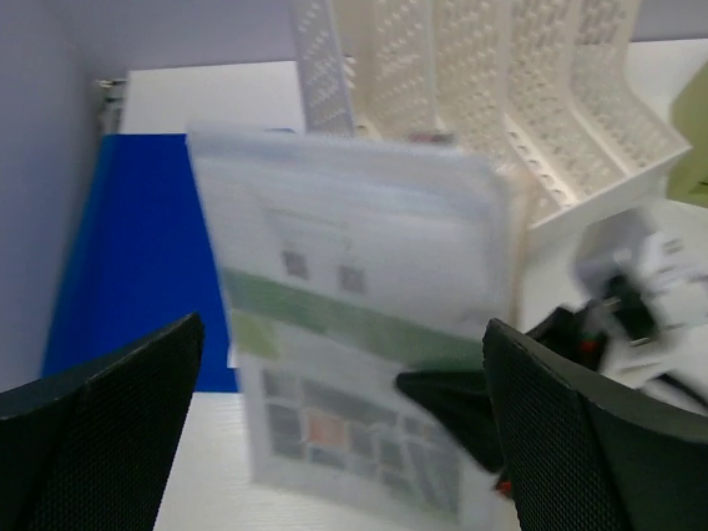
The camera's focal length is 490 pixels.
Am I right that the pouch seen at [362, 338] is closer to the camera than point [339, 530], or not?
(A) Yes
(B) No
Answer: A
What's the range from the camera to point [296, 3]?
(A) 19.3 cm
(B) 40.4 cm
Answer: B
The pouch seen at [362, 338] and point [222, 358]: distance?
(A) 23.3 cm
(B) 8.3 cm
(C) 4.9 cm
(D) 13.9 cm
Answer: A
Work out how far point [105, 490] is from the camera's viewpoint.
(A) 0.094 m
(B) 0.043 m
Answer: A
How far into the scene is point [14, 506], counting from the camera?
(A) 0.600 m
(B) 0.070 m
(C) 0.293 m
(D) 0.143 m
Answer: B
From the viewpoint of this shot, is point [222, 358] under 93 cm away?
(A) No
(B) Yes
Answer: B
